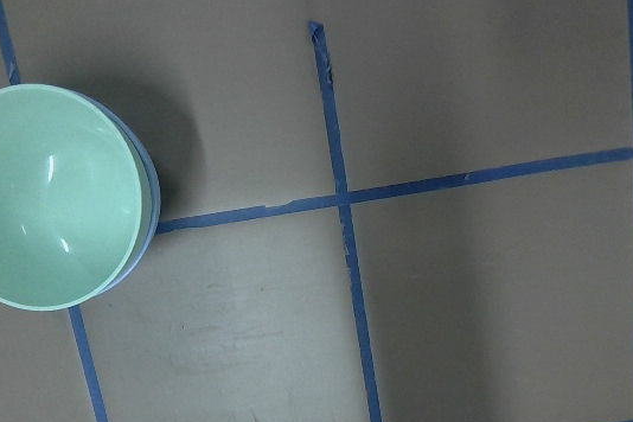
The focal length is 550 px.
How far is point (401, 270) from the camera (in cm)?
46.2
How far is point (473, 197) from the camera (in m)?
0.449
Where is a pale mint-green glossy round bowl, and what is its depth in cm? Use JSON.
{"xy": [46, 190], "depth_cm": 43.8}
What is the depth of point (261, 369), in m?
0.481
